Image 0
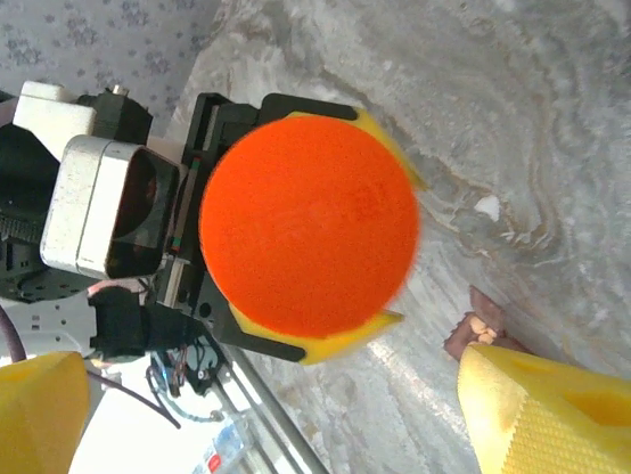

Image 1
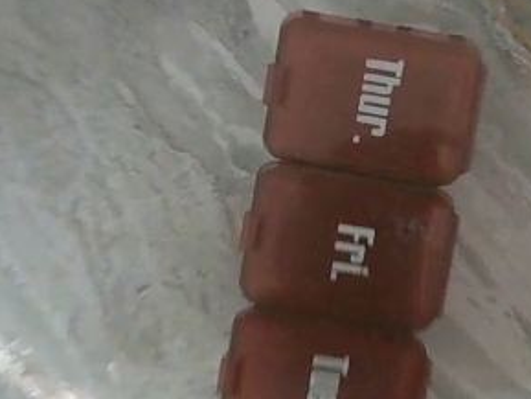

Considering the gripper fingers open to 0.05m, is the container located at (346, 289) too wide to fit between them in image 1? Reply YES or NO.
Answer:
NO
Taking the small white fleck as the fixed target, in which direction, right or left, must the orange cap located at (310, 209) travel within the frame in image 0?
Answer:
Right
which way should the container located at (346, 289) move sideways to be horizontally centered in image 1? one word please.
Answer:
Left
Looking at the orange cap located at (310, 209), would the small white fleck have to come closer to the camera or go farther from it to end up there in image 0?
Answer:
Closer
